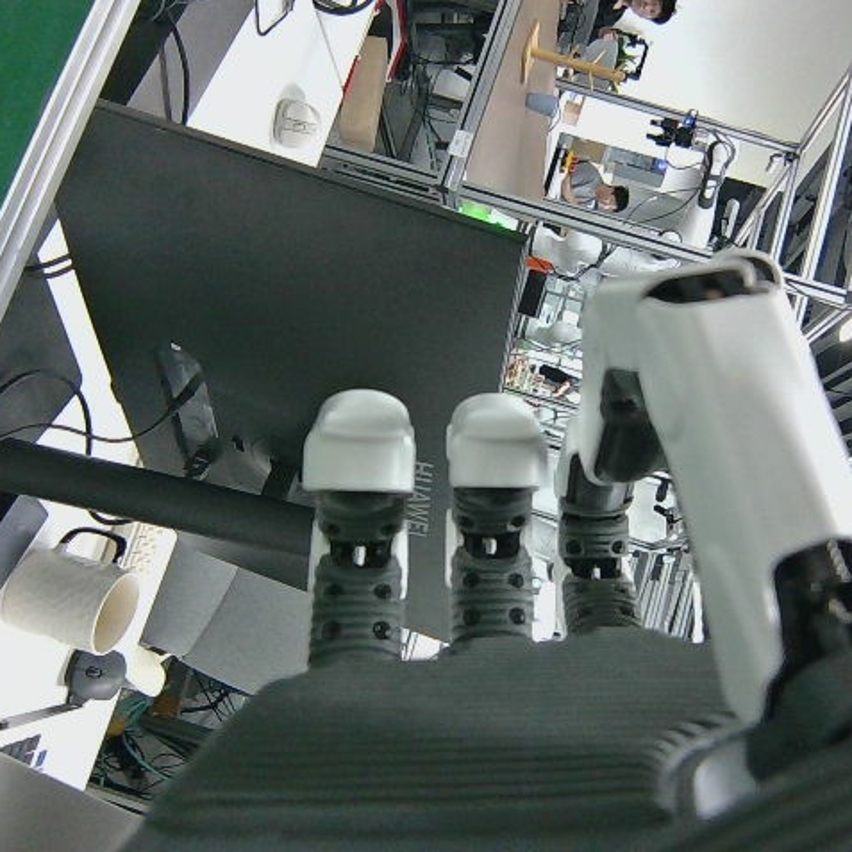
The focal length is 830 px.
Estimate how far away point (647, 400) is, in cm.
11.4
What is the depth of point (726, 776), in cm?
8.7
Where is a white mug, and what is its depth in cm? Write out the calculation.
Location: (74, 601)
Opposite edges: (20, 564), (137, 605)
Span in the image = sqrt((137 - 20)^2 + (605 - 564)^2) = 124 px
Physical span: about 12.5 cm
Depth = focal length * physical span / span in the image = 830 * 12.5 / 124 = 83.7 cm
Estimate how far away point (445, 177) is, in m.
2.29
